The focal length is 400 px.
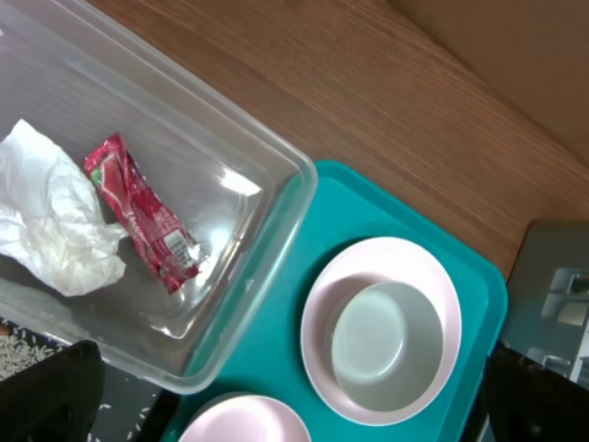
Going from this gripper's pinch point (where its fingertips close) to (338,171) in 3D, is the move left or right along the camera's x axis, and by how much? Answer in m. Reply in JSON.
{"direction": "right", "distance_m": 0.045}

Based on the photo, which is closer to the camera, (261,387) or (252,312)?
(252,312)

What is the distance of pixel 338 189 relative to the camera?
41.3 centimetres

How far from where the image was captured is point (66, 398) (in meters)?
0.08

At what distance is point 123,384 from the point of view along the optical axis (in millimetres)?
334

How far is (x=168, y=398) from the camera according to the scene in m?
0.35

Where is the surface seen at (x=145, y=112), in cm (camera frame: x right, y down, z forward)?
(-13.2, -9.6, 35.3)

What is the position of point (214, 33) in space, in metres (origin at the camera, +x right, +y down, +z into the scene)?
(-0.077, -0.180, 0.384)

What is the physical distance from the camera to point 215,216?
369mm

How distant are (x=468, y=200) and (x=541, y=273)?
0.12 metres

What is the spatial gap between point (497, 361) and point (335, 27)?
415mm

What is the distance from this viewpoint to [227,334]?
0.901 feet

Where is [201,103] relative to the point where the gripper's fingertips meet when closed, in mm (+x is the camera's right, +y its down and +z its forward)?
(-64, -115, 182)

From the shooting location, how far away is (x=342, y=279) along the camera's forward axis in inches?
15.90

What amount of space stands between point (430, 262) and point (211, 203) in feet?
0.77

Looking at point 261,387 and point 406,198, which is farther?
point 406,198

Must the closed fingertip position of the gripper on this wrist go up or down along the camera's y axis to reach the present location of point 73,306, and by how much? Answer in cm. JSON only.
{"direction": "down", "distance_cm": 3.5}

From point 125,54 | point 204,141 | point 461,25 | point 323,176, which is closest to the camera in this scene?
point 125,54

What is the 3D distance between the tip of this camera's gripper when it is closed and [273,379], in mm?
306

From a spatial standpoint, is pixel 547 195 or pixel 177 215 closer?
pixel 177 215

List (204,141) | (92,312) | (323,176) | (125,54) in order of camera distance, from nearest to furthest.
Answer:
(125,54) < (92,312) < (204,141) < (323,176)

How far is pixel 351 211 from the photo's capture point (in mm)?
417

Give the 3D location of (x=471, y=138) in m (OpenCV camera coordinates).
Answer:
(0.216, -0.101, 0.482)

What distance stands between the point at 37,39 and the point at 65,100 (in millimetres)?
52

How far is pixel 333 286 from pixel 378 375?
0.352 ft

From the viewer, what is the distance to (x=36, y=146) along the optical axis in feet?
1.01

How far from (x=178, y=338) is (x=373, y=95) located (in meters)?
0.32
